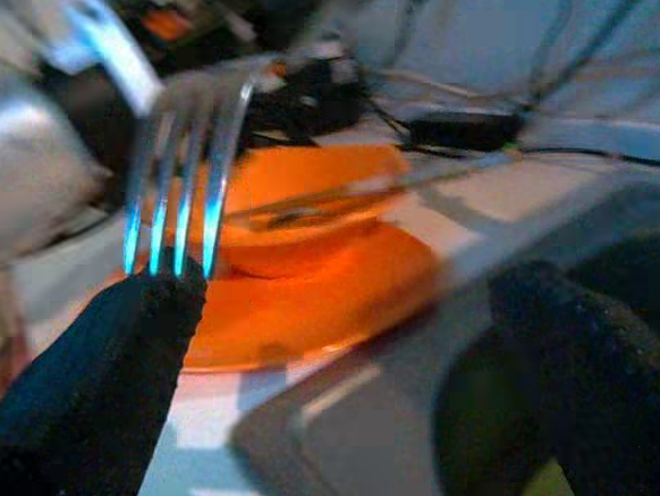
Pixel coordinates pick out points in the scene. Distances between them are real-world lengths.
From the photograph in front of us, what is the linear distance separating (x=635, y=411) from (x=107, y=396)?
0.073m

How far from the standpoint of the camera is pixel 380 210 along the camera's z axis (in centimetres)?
27.8

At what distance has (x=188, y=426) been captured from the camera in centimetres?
22.7

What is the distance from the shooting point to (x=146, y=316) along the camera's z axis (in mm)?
76

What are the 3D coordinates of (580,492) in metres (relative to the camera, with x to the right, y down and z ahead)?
(0.041, 0.040, 0.075)

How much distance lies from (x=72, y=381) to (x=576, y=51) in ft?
1.738

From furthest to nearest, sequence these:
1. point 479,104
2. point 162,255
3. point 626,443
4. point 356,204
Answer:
point 479,104
point 356,204
point 162,255
point 626,443

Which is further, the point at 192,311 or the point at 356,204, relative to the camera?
the point at 356,204

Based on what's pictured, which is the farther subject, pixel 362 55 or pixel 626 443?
pixel 362 55

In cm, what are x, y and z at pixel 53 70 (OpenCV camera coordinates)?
(-10.0, -6.4, 16.2)

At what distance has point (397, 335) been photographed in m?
0.266

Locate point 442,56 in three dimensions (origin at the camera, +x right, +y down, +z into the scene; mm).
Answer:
(149, -252, 595)

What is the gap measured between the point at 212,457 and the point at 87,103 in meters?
0.159

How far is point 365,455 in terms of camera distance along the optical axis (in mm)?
200

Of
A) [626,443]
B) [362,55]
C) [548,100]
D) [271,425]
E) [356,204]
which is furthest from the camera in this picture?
[362,55]

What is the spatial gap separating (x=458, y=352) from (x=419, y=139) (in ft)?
1.324

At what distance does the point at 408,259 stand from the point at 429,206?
12.7cm

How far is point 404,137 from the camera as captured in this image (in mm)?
638

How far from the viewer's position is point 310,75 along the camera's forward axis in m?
0.680

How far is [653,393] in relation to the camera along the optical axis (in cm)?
6.1

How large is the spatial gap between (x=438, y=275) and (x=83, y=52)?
0.227m

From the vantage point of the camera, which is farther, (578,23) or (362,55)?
(362,55)

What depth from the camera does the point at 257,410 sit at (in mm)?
227
